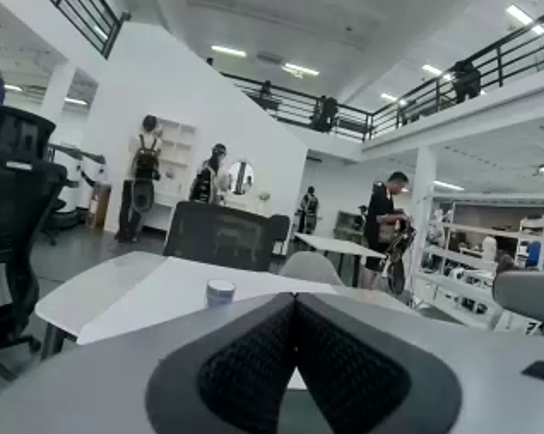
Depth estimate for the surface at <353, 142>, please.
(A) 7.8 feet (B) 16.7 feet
B
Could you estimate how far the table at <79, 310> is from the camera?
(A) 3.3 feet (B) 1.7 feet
B
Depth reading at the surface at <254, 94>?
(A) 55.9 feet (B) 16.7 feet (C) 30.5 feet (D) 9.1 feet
B
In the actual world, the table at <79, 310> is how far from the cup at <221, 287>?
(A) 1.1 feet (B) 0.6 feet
A
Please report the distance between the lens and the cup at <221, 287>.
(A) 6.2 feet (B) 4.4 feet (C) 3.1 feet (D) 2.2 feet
D
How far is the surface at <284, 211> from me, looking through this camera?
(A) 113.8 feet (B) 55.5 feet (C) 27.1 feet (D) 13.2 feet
D
